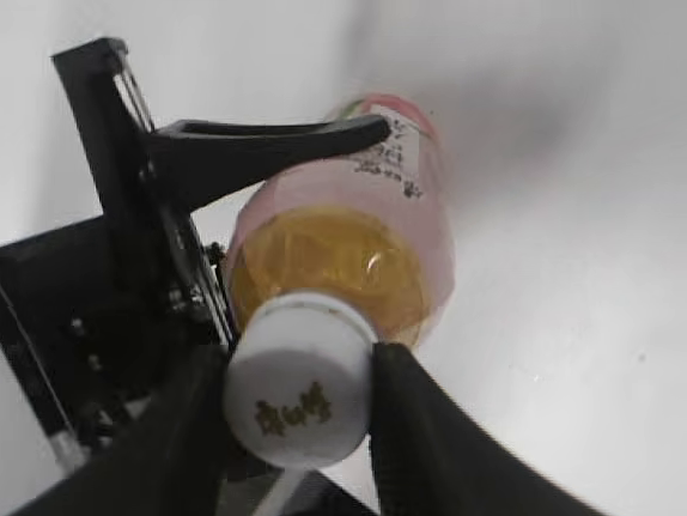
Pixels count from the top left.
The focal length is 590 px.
Input: Along the viewing direction, how far away is the white cap, in millimetres? Digits only.
Output: 115
